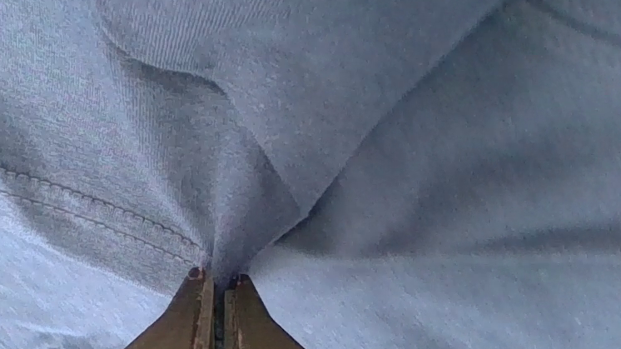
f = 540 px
Distance of the spot at pixel 68,191 from the lens? Use millimetres.
approx. 154 millimeters
The spot at pixel 606,161 vs the spot at pixel 25,324, which is nearer the lens?
the spot at pixel 606,161
depth from camera for the spot at pixel 587,249
Use millimetres.
approx. 128 millimeters
quick q: the spot at pixel 458,198 under 64 millimeters from the cam?
no
